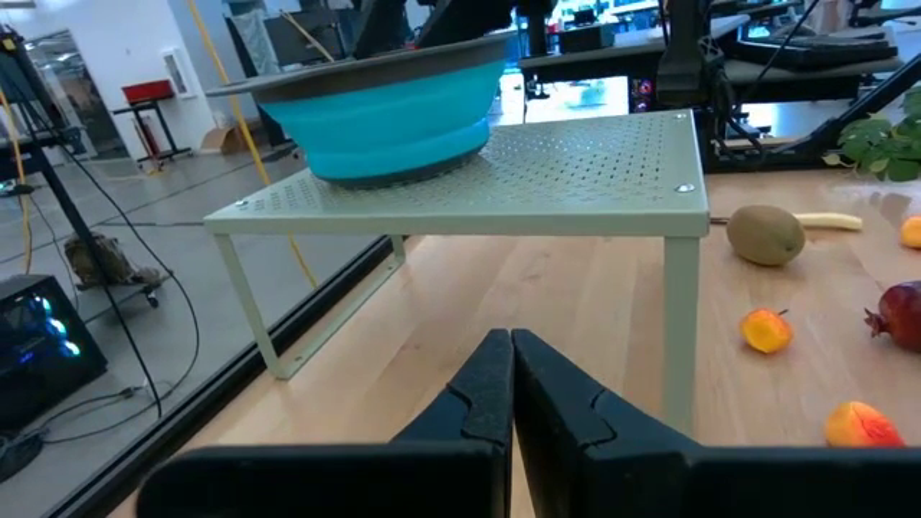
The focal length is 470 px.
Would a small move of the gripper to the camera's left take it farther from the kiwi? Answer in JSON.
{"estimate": "yes"}
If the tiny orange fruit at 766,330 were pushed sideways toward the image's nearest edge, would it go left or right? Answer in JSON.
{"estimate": "right"}
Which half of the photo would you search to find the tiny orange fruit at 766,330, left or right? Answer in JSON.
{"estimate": "right"}
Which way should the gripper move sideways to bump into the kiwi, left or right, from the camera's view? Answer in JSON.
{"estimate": "right"}
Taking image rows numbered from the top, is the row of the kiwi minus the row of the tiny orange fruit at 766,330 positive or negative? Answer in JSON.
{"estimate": "negative"}
